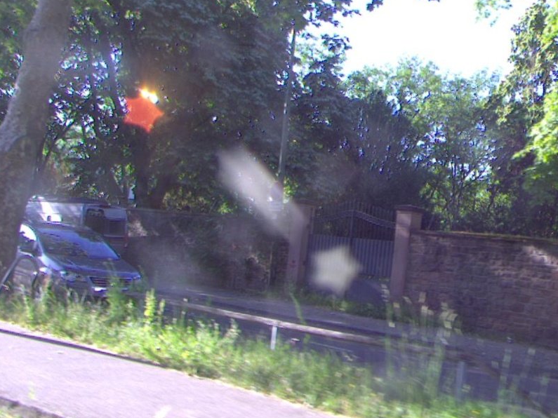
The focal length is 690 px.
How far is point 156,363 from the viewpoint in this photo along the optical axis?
7721 mm

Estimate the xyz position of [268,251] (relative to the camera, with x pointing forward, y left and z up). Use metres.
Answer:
(23.81, 0.28, -1.39)

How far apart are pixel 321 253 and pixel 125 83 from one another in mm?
17143

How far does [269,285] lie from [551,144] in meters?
10.6

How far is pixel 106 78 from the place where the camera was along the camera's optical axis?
38692 mm

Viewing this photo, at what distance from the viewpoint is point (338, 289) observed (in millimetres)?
21589

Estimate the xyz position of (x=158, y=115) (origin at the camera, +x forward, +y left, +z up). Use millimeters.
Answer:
(35401, 5511, 4219)

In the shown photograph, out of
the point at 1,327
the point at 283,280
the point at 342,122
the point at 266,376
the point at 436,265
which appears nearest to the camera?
the point at 266,376

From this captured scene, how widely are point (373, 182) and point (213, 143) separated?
7369mm

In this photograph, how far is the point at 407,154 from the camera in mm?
33744

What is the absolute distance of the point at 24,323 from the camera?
30.9 feet

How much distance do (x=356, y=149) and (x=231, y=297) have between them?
42.2 ft

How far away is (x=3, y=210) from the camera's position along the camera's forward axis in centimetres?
1198

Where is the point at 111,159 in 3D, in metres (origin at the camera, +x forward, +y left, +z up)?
(34.60, 7.49, 2.09)

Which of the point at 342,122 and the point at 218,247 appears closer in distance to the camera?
the point at 218,247

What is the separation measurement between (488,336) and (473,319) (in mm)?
716

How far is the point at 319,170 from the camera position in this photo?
30.5 m

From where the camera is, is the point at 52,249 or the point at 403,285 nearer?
the point at 52,249

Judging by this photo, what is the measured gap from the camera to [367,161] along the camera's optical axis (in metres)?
32.9

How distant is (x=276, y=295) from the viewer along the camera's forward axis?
2245 centimetres

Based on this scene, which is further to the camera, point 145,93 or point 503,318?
point 145,93

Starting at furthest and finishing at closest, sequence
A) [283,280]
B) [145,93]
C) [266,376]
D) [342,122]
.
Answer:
[145,93] → [342,122] → [283,280] → [266,376]

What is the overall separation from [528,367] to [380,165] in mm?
22509
